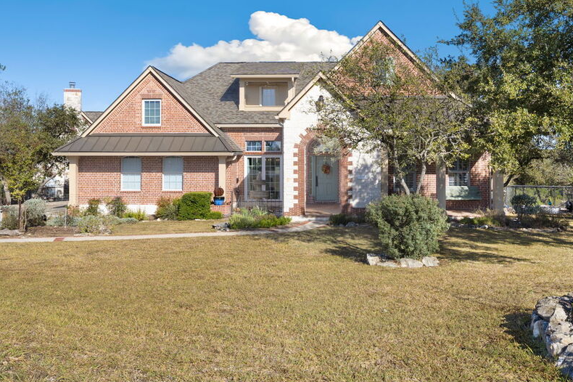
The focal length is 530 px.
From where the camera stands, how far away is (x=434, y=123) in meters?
14.1

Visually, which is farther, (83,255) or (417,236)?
(83,255)

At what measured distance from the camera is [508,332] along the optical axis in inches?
288

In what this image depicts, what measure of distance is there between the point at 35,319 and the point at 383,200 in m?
7.82

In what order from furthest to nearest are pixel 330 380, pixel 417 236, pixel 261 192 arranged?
pixel 261 192, pixel 417 236, pixel 330 380

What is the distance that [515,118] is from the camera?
35.0 ft

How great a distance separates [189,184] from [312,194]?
5.70 meters

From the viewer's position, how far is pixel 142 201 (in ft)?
82.1

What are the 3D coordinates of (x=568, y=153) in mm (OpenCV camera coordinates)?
(9084, -1215, 16444)

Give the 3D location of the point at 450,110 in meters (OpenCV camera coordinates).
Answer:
(4.57, -2.24, 14.28)

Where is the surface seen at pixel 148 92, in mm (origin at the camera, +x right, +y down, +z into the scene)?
(-6542, -4748, 25437)

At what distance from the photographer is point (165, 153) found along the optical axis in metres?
23.7

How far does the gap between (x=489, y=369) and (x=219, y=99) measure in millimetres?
23213

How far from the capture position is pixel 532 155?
1298cm

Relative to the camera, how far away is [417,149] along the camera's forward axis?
1455cm

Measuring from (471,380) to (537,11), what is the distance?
1130 centimetres

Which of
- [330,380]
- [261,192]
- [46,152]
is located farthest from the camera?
[46,152]

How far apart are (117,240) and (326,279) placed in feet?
30.0

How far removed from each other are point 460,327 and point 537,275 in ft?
14.4

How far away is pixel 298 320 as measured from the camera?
8119mm

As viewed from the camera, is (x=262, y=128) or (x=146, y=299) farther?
(x=262, y=128)

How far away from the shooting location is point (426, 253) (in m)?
12.6

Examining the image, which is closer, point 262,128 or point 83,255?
point 83,255
